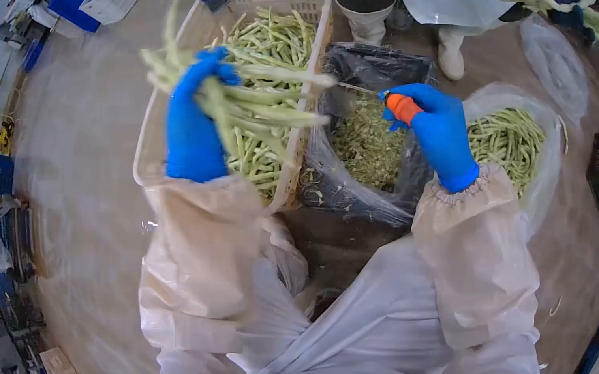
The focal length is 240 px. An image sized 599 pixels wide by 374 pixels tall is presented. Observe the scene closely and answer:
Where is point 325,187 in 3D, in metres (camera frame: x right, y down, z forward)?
(0.053, 0.001, 0.504)

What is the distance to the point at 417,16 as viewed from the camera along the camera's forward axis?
0.439 meters

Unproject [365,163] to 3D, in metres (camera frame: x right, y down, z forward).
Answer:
(0.172, -0.061, 0.617)

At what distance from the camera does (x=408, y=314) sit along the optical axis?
307mm

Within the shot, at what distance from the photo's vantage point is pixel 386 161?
2.001 ft

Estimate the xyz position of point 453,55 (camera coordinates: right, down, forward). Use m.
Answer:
(0.509, -0.448, 0.601)

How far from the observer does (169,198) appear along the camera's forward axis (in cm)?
18.5

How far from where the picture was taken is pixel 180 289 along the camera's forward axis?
0.218 m

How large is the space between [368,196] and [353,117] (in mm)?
245

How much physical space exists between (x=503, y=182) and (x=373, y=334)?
294mm

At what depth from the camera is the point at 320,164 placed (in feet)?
1.676

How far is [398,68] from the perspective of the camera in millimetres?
548

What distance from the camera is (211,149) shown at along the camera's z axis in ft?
0.732

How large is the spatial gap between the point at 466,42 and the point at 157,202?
114.0cm

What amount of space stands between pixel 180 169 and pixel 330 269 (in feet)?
1.948

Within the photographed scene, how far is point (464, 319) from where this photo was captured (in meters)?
0.219

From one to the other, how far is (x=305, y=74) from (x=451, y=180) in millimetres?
191
